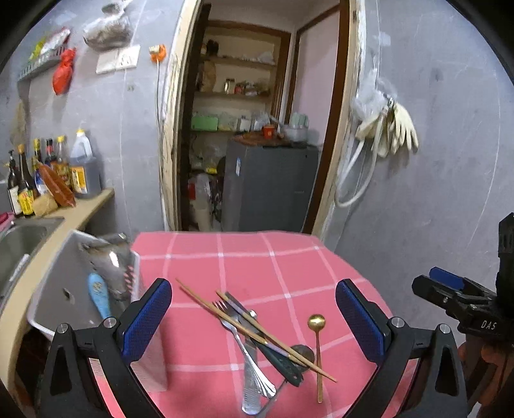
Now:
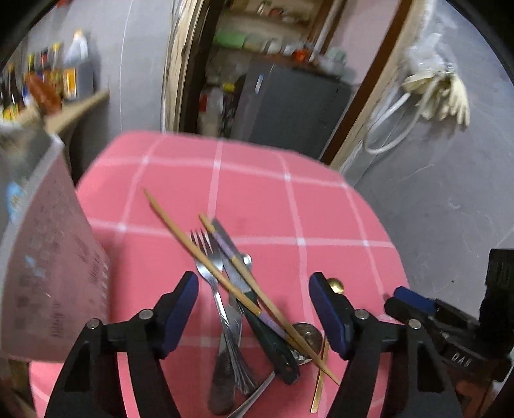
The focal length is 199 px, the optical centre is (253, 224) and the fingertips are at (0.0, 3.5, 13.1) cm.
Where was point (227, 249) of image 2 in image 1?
[239, 309]
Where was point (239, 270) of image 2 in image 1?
[249, 320]
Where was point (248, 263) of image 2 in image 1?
[253, 315]
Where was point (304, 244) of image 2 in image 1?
[290, 297]
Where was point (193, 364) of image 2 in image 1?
[228, 382]
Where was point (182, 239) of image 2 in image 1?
[208, 306]
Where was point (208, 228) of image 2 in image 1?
[224, 298]
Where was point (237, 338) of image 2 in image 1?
[255, 362]
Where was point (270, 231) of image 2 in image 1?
[265, 293]
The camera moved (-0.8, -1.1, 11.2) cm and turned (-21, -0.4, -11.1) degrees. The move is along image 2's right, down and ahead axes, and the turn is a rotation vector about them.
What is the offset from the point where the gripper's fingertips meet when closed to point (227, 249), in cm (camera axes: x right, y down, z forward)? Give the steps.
Match in image 1: (239, 309)
Lens distortion: too large to triangulate
Depth by eye ≈ 19.6 cm
Right of the camera = (x - centre x) × depth / focal length = (227 - 253) × 19.6 / 199 = -2.6 cm
Down from the camera = (y - centre y) × depth / focal length = (249 - 224) × 19.6 / 199 = 2.5 cm
From the fingertips = (right, down, depth) - fingertips = (-2.6, 2.5, 19.6) - (0.0, 3.5, 13.1) = (-2.6, -1.0, 6.5) cm
Between the fingers? no
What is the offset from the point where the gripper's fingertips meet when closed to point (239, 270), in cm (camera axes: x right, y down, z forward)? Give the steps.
Match in image 1: (249, 320)
Lens distortion: too large to triangulate
Depth by eye ≈ 18.5 cm
Right of the camera = (x - centre x) × depth / focal length = (239 - 253) × 18.5 / 199 = -1.3 cm
Down from the camera = (y - centre y) × depth / focal length = (270 - 224) × 18.5 / 199 = 4.3 cm
From the fingertips = (right, down, depth) - fingertips = (-1.3, 4.3, 18.5) - (0.0, 3.5, 13.1) = (-1.3, 0.8, 5.4) cm
Between the fingers? no
